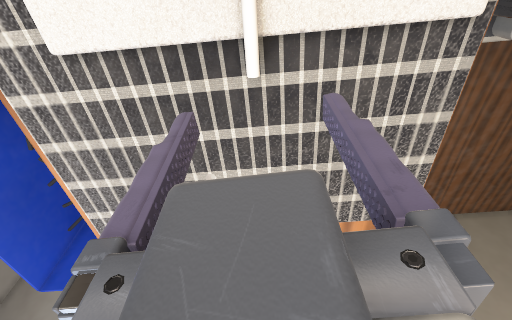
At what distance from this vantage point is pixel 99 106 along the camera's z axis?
1.172 ft

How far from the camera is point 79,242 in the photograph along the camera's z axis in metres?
1.31

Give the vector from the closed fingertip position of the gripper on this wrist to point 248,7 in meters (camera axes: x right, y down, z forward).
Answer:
(-0.009, -0.127, 0.099)

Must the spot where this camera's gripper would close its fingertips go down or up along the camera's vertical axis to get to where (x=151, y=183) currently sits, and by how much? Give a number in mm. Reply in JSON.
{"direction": "down", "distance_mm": 39}

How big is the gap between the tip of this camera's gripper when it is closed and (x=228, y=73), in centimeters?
19.0

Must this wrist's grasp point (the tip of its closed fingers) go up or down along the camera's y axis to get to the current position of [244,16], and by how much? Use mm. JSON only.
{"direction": "up", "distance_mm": 122}

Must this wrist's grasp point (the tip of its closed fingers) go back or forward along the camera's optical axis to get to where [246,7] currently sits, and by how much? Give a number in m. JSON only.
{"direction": "forward", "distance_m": 0.099}

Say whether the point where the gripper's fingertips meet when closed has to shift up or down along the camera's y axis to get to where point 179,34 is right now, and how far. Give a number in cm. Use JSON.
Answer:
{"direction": "up", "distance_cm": 11.3}

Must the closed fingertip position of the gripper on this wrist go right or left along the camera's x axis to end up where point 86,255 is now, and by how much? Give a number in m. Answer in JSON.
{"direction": "left", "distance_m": 0.053}

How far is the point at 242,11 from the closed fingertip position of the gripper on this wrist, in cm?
16.5

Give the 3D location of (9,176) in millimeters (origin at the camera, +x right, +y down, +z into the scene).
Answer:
(-975, 65, 1022)

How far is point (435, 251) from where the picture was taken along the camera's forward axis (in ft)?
0.18

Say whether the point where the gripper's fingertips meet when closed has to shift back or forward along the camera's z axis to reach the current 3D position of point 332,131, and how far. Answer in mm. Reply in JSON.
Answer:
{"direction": "back", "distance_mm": 23}

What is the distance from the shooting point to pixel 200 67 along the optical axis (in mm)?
328

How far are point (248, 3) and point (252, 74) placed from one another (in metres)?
0.07

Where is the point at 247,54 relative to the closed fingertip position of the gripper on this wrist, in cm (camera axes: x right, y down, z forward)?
(-1.1, -9.1, 12.7)

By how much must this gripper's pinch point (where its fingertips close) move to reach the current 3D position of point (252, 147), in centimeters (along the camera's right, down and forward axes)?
(-0.7, 1.0, 23.4)

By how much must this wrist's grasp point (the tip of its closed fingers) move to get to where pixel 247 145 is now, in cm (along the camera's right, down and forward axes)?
(-1.5, 0.7, 23.2)
